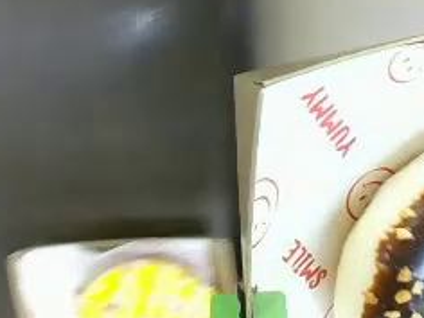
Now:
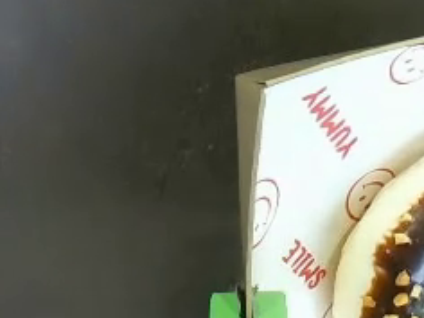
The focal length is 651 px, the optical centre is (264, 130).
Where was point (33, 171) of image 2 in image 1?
out of view
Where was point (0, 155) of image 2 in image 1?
out of view
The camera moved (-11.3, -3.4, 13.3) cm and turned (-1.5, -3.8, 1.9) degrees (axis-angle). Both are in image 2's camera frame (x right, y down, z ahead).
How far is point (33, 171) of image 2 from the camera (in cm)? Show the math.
In image 1: out of view, so can't triangulate
Depth: about 24.8 cm
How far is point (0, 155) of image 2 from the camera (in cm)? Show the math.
In image 1: out of view, so can't triangulate
Depth: about 24.6 cm
